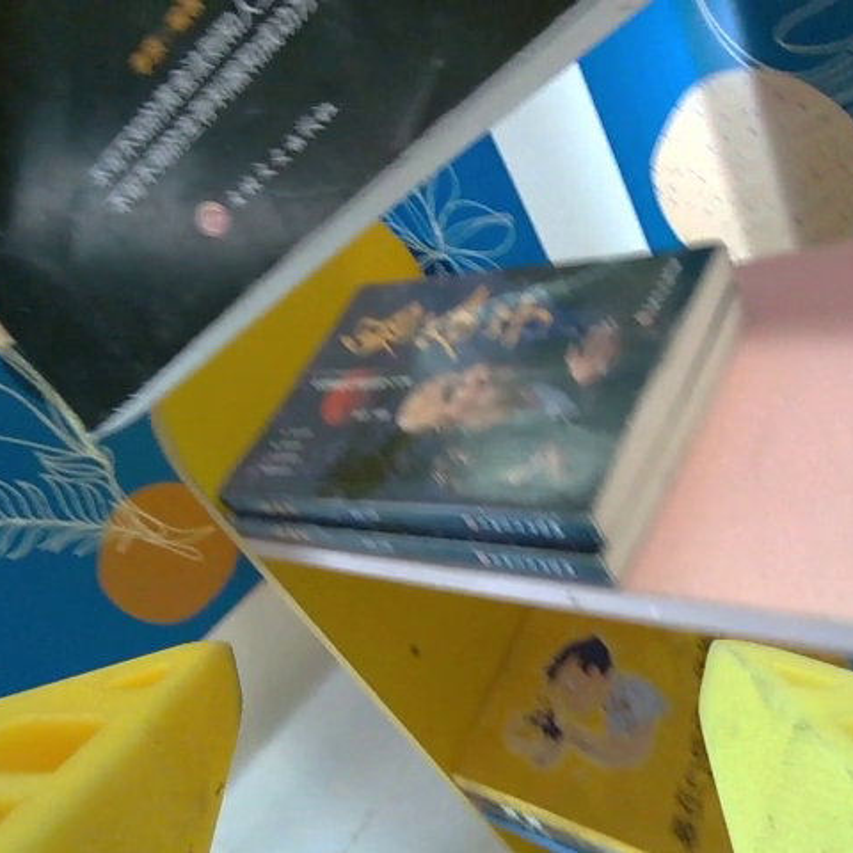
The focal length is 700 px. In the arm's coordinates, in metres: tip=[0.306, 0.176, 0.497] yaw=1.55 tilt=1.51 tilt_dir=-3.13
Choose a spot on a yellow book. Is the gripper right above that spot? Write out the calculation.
Yellow book: pixel (583, 759)
Spot straight below the gripper: below the picture
Offset right in the picture ~ -0.071 m
Offset up in the picture ~ 0.192 m
Picture right, in the arm's axes = (cos(yaw), sin(yaw)) = (cos(1.55), sin(1.55)) = (0.021, 1.000)
Picture up, in the arm's axes = (-sin(yaw), cos(yaw)) = (-1.000, 0.021)
Move = offset right * picture right + offset up * picture up = -0.071 * (0.021, 1.000) + 0.192 * (-1.000, 0.021) = (-0.193, -0.067) m
Goal = tip + move = (0.306, 0.176) + (-0.193, -0.067) = (0.113, 0.109) m
Distance to move = sqrt((-0.193)**2 + (-0.067)**2) = 0.204 m
Lined up (within 0.02 m)? 0.204 >= 0.02, so no
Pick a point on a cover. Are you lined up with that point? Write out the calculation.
Cover: pixel (482, 390)
Spot straight below the gripper: below the picture
Offset right in the picture ~ -0.019 m
Offset up in the picture ~ 0.184 m
Picture right, in the arm's axes = (cos(yaw), sin(yaw)) = (cos(1.55), sin(1.55)) = (0.021, 1.000)
Picture up, in the arm's axes = (-sin(yaw), cos(yaw)) = (-1.000, 0.021)
Move = offset right * picture right + offset up * picture up = -0.019 * (0.021, 1.000) + 0.184 * (-1.000, 0.021) = (-0.184, -0.015) m
Goal = tip + move = (0.306, 0.176) + (-0.184, -0.015) = (0.122, 0.161) m
Distance to move = sqrt((-0.184)**2 + (-0.015)**2) = 0.185 m
Lined up (within 0.02 m)? 0.185 >= 0.02, so no
